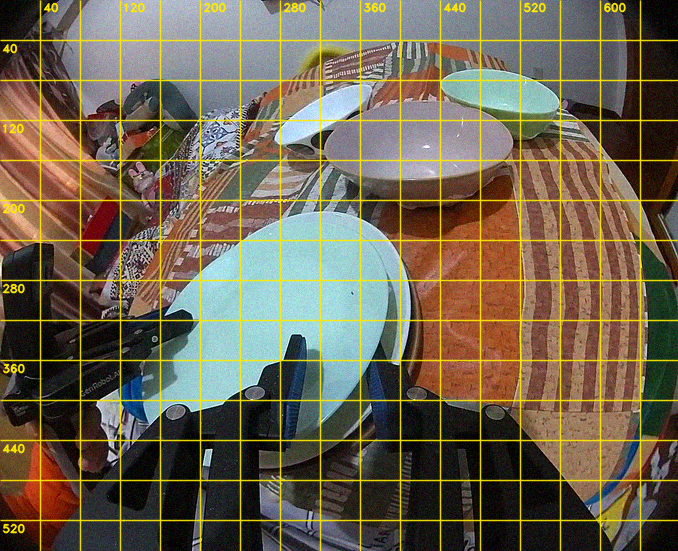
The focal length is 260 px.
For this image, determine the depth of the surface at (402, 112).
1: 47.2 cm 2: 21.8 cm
2
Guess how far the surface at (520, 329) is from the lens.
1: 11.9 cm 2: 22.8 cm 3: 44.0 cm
1
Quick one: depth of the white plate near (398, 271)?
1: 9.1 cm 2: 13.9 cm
2
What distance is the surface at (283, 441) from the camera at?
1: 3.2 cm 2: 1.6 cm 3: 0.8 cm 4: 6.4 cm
4
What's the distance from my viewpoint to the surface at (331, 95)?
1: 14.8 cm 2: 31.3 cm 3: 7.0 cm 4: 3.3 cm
2
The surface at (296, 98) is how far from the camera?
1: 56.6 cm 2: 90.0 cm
1
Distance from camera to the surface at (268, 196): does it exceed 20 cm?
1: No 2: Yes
2
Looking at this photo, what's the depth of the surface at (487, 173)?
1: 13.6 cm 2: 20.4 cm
1
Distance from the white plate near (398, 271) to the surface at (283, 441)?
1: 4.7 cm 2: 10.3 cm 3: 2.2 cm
2
